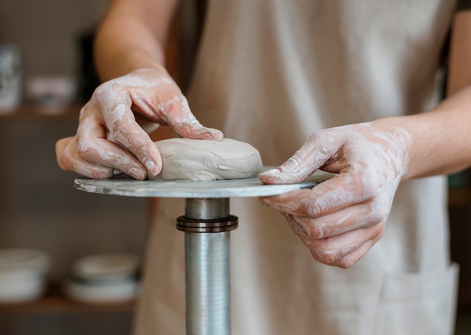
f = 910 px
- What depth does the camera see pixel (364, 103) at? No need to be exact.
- 41 inches.
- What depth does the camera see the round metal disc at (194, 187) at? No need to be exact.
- 29 inches.
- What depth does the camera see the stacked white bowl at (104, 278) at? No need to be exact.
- 65 inches.
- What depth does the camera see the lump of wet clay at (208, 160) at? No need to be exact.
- 32 inches.
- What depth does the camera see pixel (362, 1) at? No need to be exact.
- 41 inches.
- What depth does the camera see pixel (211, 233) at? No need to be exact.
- 31 inches.
